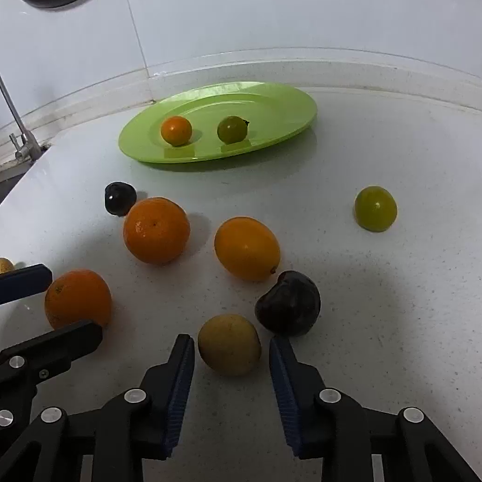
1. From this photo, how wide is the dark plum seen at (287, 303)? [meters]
0.025 meters.
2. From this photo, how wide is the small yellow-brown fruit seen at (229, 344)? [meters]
0.026 meters.
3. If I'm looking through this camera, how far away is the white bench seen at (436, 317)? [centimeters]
12.5 centimeters.
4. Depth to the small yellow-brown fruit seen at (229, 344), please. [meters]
0.113 meters.
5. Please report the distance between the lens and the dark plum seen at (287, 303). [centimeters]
12.2 centimeters.
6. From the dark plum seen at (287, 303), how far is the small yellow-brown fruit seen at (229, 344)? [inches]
1.2 inches.
